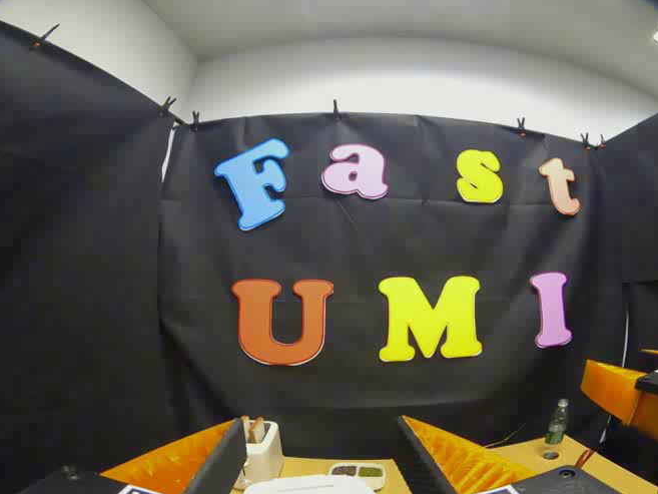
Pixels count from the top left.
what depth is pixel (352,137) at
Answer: Its depth is about 1051 mm.
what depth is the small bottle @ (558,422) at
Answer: Its depth is about 538 mm.
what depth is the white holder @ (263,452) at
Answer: Its depth is about 541 mm.
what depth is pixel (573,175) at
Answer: Its depth is about 867 mm.
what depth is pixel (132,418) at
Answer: Its depth is about 633 mm.
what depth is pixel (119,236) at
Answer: Its depth is about 755 mm.
